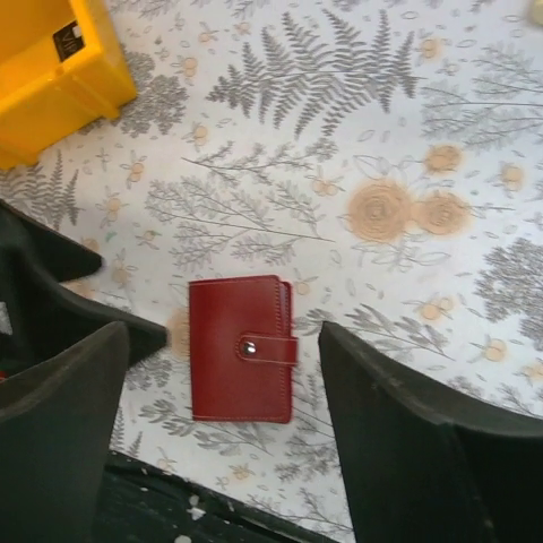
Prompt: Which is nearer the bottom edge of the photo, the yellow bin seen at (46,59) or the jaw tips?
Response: The jaw tips.

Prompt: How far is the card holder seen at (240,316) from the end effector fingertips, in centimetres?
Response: ~17.4 centimetres.

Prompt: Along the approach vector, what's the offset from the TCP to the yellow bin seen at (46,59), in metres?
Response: ~0.324 metres.

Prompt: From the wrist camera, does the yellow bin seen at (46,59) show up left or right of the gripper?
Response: Left.

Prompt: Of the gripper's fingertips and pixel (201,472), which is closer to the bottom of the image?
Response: Pixel (201,472).

